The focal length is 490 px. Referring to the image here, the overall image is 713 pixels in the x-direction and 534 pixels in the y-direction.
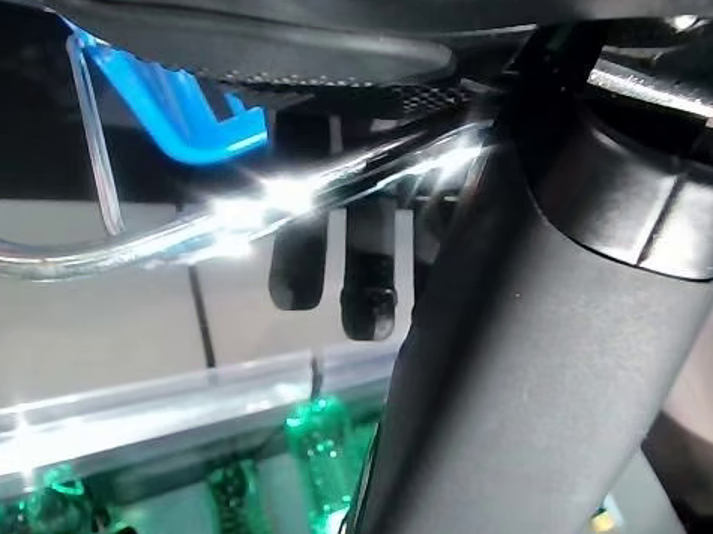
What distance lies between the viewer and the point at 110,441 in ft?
1.18

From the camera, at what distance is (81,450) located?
1.150 feet

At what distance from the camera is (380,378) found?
1.562 ft

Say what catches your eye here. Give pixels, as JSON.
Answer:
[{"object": "wire handle", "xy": [300, 191]}]

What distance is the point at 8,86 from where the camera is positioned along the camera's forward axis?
20.33 inches

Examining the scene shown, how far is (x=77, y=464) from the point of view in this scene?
1.153 ft

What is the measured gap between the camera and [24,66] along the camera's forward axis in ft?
1.68

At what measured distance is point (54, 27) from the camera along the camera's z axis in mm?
495
